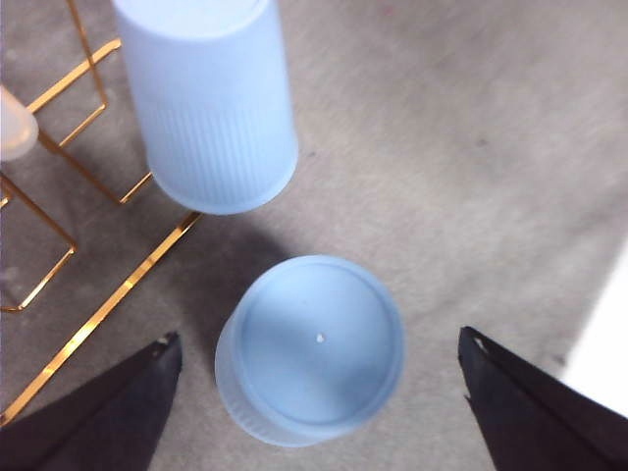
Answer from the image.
Prompt: Which one is closer to the lens, pixel [106, 41] or pixel [2, 118], in this image? Tell me briefly.
Response: Should be pixel [2, 118].

Prompt: Please report the distance between the lens and pixel [483, 98]. Tell me briefly.
Response: Approximately 34.6 cm.

Prompt: Camera-to-pixel [340, 407] range? Tell me briefly.
Response: 13.6 cm from the camera.

Prompt: Is the gap between the camera and pixel [278, 138] smaller than 9 cm? Yes or no?
Response: No.

Prompt: How far away does pixel [405, 229] sit from the point where this was shot? Tell me briefly.
Response: Its depth is about 30.0 cm.

